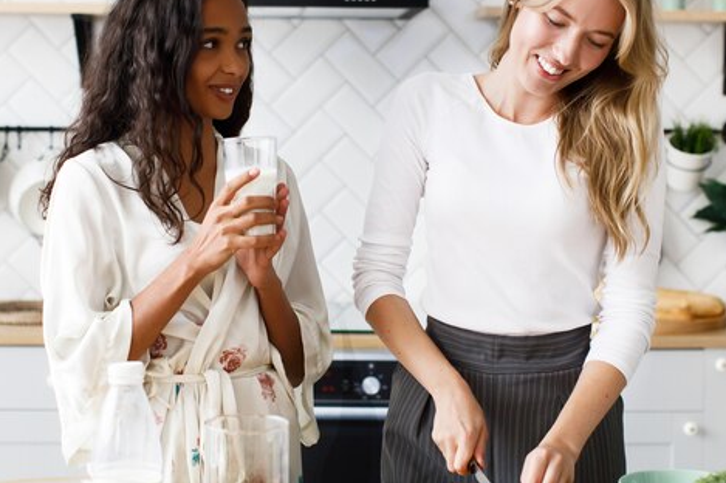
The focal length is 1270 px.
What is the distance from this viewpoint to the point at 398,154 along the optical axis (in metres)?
2.07

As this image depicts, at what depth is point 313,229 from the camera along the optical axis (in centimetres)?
366

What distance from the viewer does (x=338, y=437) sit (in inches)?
119

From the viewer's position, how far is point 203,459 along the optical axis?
4.80ft

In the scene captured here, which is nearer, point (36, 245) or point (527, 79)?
point (527, 79)

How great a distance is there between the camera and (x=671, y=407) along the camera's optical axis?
3.20 m

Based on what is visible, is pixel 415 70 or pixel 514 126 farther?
pixel 415 70

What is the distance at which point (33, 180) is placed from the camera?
351 cm

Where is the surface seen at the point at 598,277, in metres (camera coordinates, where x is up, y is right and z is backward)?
(-0.06, 0.39, -2.08)

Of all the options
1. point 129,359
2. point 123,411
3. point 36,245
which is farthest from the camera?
point 36,245

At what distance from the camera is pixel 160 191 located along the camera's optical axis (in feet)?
6.06

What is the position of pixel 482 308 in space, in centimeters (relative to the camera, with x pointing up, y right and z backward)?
(-11, 19, -203)

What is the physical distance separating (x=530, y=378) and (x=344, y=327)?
1.17 m

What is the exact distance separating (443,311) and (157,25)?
25.7 inches

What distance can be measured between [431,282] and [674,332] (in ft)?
4.28

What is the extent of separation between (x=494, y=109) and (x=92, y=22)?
182cm

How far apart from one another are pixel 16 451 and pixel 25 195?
760 mm

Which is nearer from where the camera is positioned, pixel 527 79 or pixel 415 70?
pixel 527 79

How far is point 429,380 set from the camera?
1.93m

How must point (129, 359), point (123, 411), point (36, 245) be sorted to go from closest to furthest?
point (123, 411) → point (129, 359) → point (36, 245)

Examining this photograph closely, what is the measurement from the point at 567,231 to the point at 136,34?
73 centimetres

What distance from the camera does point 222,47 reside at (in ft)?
6.15

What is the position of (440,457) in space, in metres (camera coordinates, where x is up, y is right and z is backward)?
(-0.35, 0.12, -2.04)
